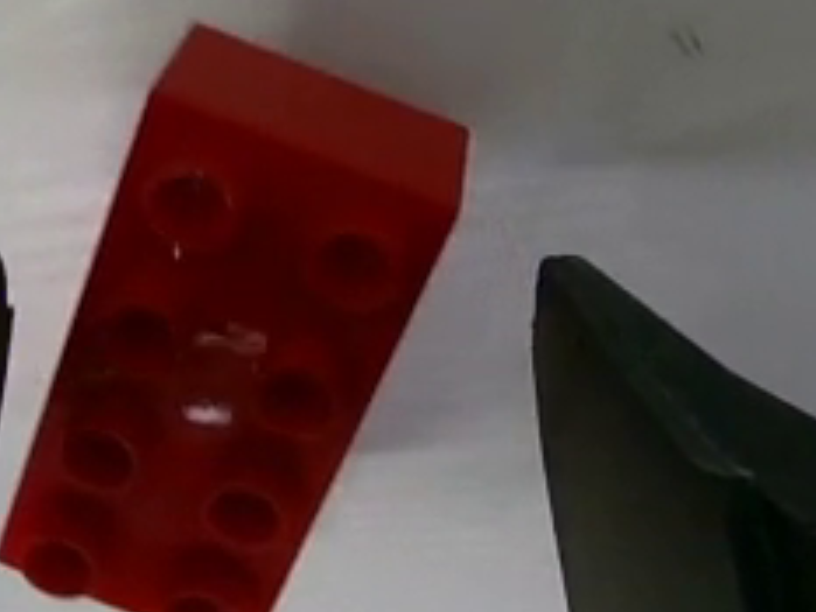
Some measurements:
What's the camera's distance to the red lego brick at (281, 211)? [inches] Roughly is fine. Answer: It's roughly 5 in from the lens.
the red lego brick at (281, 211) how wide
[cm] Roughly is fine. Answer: I'd put it at 3 cm.
